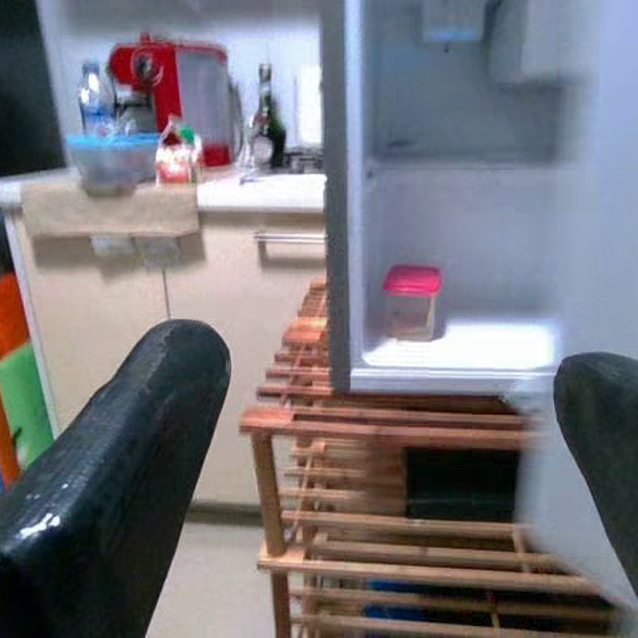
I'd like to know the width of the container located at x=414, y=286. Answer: around 0.054 meters
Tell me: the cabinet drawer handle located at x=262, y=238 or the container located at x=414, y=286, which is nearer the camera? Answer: the container
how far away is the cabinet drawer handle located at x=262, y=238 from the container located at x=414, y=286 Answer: around 0.423 meters
